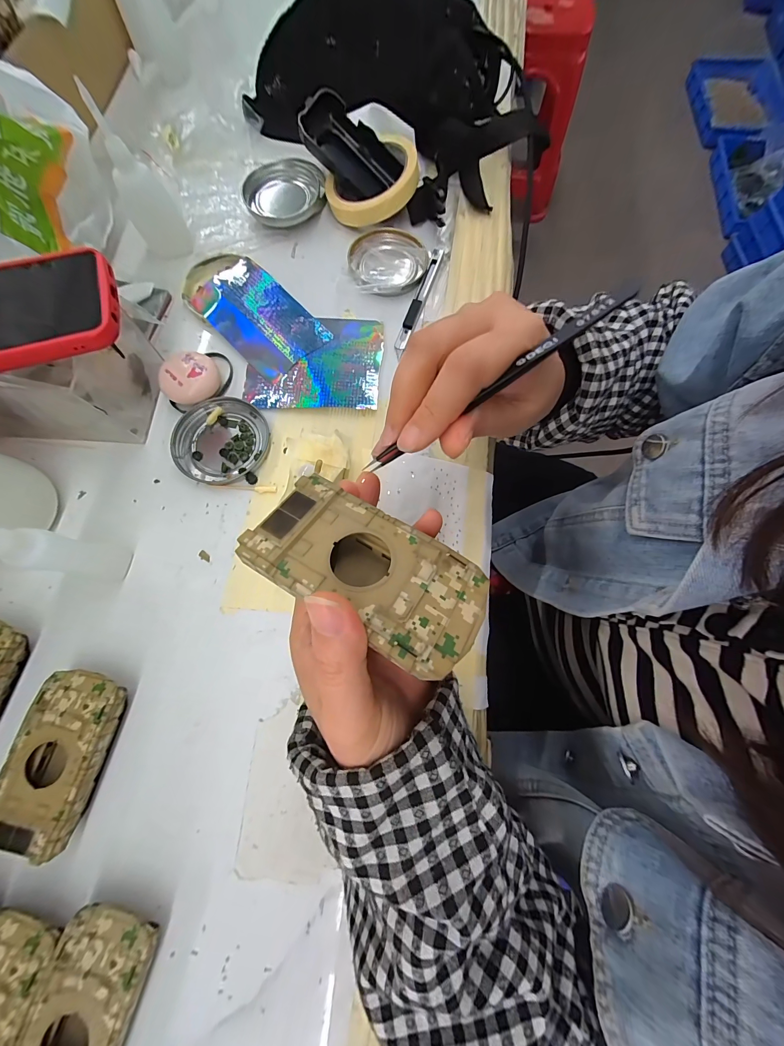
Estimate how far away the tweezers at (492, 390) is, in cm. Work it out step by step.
Edges: (368, 471), (626, 293)
Real size across the line of sight ≈ 14.1 cm
Size in the image = sqrt((626 - 368)^2 + (471 - 293)^2) = 313 px
Focal length ≈ 330 px
Distance from the camera = focal length * real size / size in the image = 330 * 14.1 / 313 = 14.9 cm
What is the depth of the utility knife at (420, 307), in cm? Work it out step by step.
Edges: (442, 247), (396, 354)
Real size across the line of sight ≈ 11.5 cm
Size in the image = sqrt((442 - 396)^2 + (354 - 247)^2) = 116 px
Distance from the camera = focal length * real size / size in the image = 330 * 11.5 / 116 = 32.7 cm
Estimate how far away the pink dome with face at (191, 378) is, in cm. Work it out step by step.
Edges: (158, 382), (231, 382)
Real size across the line of sight ≈ 6.3 cm
Size in the image = 231 - 158 = 73 px
Distance from the camera = focal length * real size / size in the image = 330 * 6.3 / 73 = 28.5 cm
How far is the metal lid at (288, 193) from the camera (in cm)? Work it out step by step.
Edges: (241, 193), (325, 193)
Real size across the line of sight ≈ 8.8 cm
Size in the image = 325 - 241 = 84 px
Distance from the camera = focal length * real size / size in the image = 330 * 8.8 / 84 = 34.6 cm
